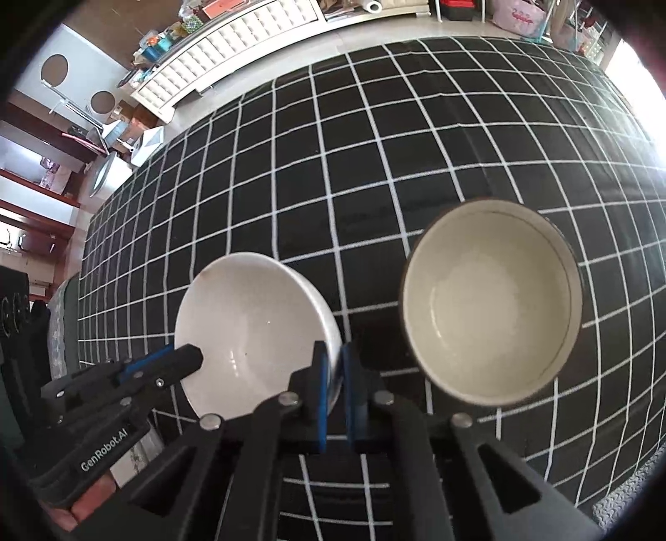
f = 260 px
Estimate the distance that separates the point at (x=372, y=487) and the point at (x=122, y=323). (in cm) Leave out the unit.
36.2
Find the depth of the point at (x=227, y=438). (in cm) Leave out the unit.
6.0
what's the real distance the point at (x=227, y=438) to the point at (x=194, y=263)
(in cm) Leave out the unit.
21.2
I want to know how far the point at (x=534, y=150) is from the point at (x=349, y=329). (in cm) Leave out the unit.
22.1
the depth at the point at (x=194, y=263), in cm? Leave out the unit.
23.0
